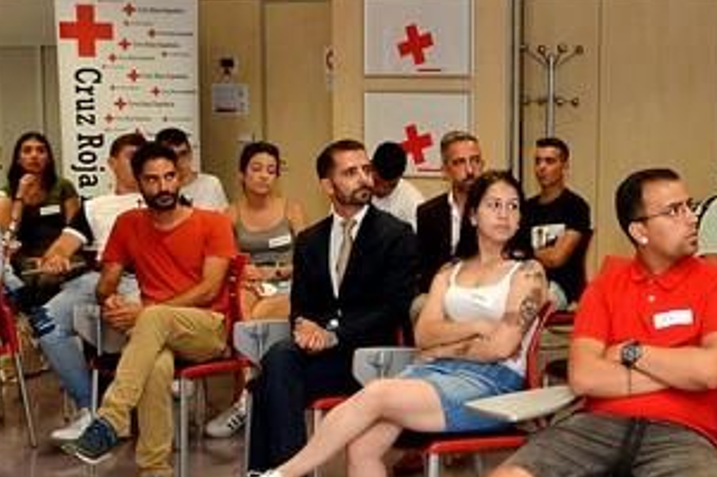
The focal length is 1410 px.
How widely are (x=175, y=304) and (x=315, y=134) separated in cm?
460

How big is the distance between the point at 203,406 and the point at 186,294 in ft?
4.34

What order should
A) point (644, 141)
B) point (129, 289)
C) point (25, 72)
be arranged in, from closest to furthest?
point (129, 289) → point (644, 141) → point (25, 72)

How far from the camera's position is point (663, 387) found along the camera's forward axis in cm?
335

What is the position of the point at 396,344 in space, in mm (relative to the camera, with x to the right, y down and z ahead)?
(130, 363, 4845)

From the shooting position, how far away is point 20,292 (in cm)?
644

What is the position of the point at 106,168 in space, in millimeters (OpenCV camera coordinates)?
(-1613, -444, 9448)

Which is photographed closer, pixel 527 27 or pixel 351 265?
pixel 351 265

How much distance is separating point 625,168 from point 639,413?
512cm

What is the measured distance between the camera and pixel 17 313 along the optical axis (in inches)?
271

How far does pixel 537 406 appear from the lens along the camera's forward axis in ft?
11.2

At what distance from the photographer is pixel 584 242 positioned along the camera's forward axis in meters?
5.87

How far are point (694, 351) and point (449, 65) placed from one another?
5.24 m

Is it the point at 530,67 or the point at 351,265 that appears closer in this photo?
the point at 351,265

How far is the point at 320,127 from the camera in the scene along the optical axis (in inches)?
376

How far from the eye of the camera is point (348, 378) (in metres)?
4.60

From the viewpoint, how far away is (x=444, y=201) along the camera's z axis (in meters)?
5.69

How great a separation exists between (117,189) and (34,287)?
99 centimetres

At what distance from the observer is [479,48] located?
8.31 metres

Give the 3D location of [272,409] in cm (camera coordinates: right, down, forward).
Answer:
(-27, 54, 448)

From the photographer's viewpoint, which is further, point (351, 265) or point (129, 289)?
point (129, 289)

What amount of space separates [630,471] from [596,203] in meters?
5.27

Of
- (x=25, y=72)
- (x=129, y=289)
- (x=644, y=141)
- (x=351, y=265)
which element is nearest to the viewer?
(x=351, y=265)
